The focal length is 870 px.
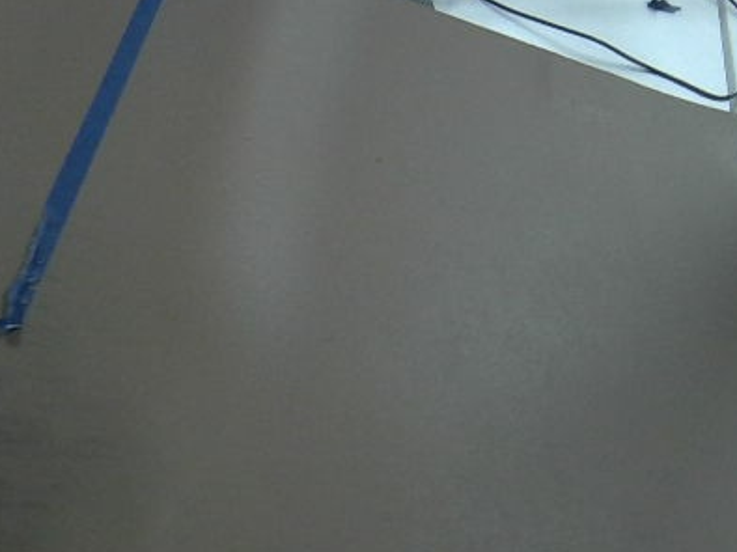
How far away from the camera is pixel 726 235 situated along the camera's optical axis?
0.45 m

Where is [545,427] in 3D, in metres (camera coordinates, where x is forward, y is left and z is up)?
(0.405, -0.080, -0.070)

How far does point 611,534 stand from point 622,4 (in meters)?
0.39

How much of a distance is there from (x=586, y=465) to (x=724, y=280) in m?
0.12

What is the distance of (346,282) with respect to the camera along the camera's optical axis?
0.43 metres

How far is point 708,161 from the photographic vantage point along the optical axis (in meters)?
0.47

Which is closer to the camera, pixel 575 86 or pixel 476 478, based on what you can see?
pixel 476 478

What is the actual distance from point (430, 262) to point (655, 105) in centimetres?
15.8

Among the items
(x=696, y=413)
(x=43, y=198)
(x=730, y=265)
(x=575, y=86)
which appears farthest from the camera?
(x=575, y=86)

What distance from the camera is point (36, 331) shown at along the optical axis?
32.6 centimetres

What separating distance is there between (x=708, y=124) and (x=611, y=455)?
0.19 m

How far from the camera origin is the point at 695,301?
435 millimetres

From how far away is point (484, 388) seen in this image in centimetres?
41.1

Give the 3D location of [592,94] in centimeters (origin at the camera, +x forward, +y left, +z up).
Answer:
(49.1, -12.1, 9.9)

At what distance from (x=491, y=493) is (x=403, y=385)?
2.44 inches

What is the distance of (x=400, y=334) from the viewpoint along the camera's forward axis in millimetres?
419

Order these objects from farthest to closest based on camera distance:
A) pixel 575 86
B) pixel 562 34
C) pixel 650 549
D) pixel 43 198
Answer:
1. pixel 562 34
2. pixel 575 86
3. pixel 650 549
4. pixel 43 198

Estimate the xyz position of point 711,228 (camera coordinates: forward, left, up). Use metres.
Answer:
(0.453, -0.171, 0.024)

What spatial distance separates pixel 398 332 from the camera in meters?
0.42

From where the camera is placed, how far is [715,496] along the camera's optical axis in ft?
1.29

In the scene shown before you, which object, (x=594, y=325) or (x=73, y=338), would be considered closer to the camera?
(x=73, y=338)

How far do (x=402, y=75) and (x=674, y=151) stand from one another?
150mm

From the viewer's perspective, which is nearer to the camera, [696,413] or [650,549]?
[650,549]
